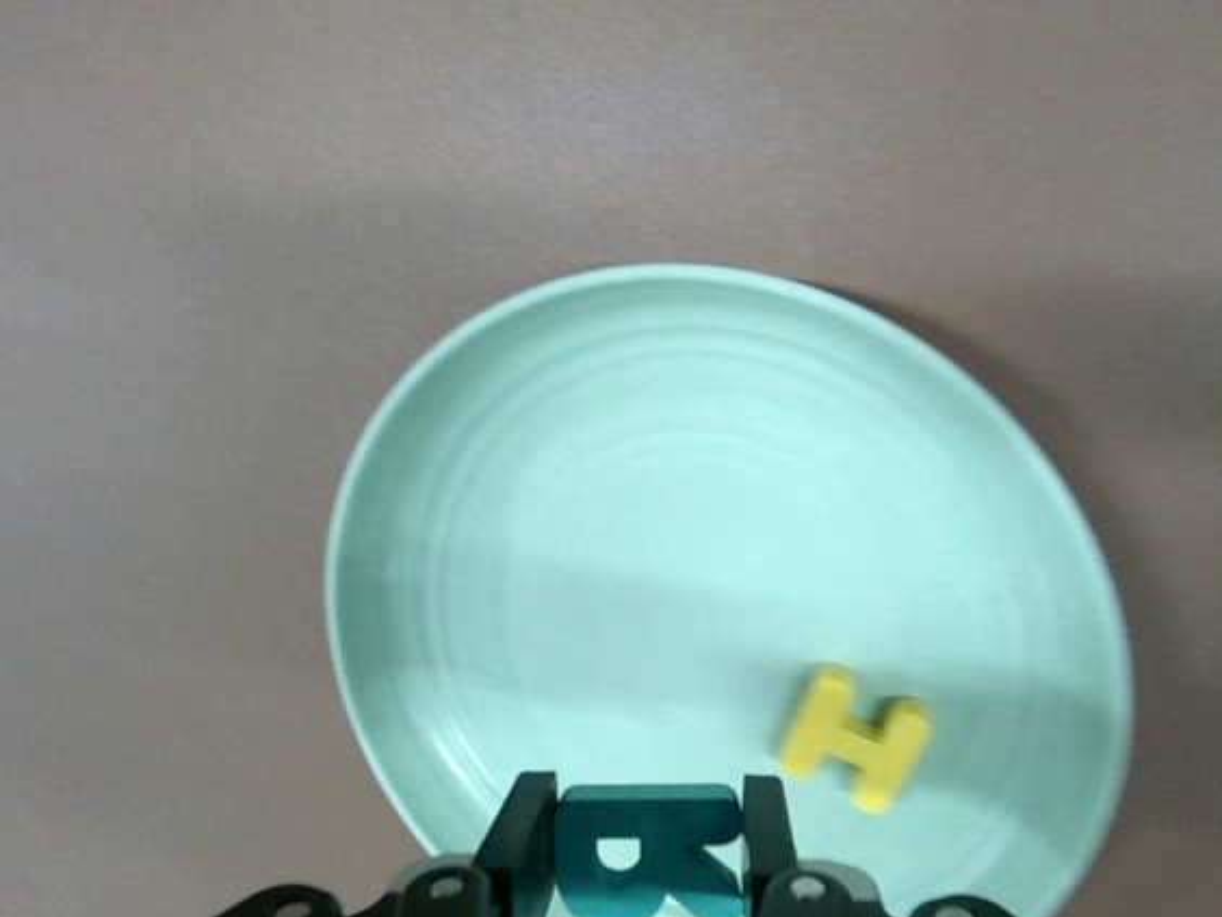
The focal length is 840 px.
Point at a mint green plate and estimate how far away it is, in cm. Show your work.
Position in the image: (661, 488)
Endpoints: (333, 525), (1123, 635)
Span in the image = √((1123 - 333)² + (635 - 525)²) = 798 px
True span ≈ 18.8 cm
Depth = focal length · true span / span in the image = 840 · 18.8 / 798 = 19.8 cm
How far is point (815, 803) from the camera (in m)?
0.227
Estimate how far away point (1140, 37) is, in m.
0.161
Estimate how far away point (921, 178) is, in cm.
17.9
